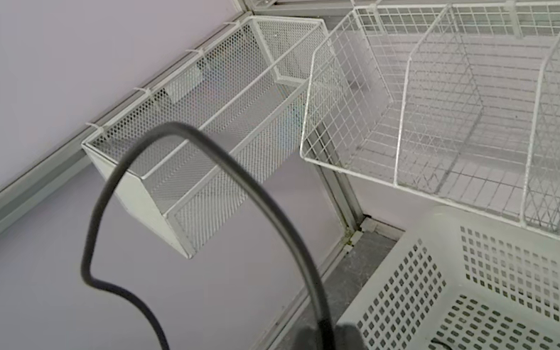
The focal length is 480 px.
**Question:** Work out how far point (526,246) is from the camera's viewpoint.
**Answer:** 0.545 m

**Question:** If I'm looking through this camera, how far away is point (20,52)?
**Answer:** 0.509 m

**Question:** Looking at this photo, is point (405,347) or point (354,247) farther from where the picture was taken?
**Answer:** point (354,247)

**Question:** Which one is more in the foreground, point (428,238) or point (158,219)?
**Answer:** point (158,219)

**Question:** Find the depth of point (363,33).
**Answer:** 0.502 m

